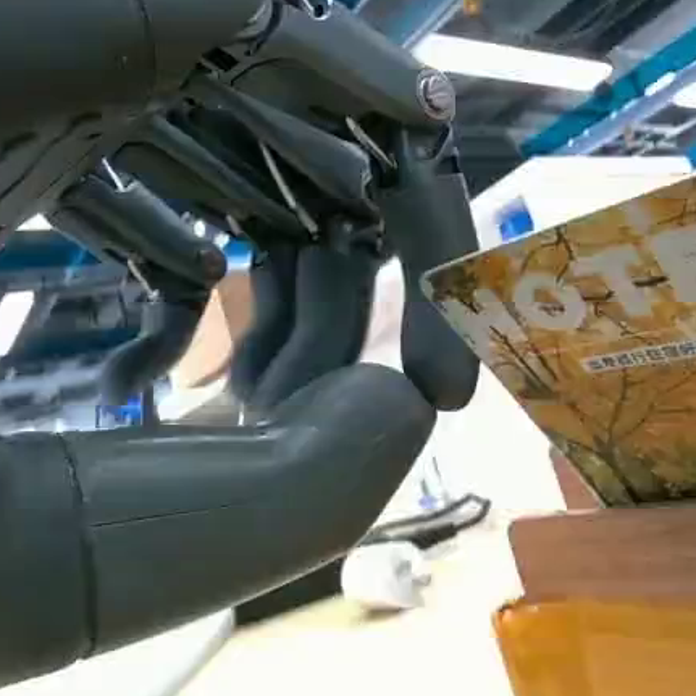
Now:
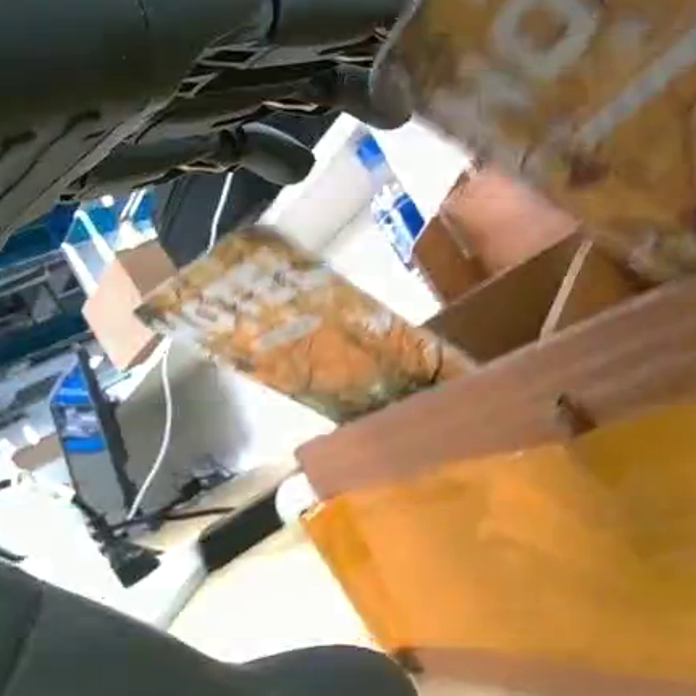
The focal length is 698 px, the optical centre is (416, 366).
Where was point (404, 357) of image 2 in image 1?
out of view
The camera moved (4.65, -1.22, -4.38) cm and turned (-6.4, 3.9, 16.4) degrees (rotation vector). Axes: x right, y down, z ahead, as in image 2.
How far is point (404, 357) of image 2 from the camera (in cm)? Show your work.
Match in image 1: out of view, so can't triangulate
Depth ≈ 13.2 cm
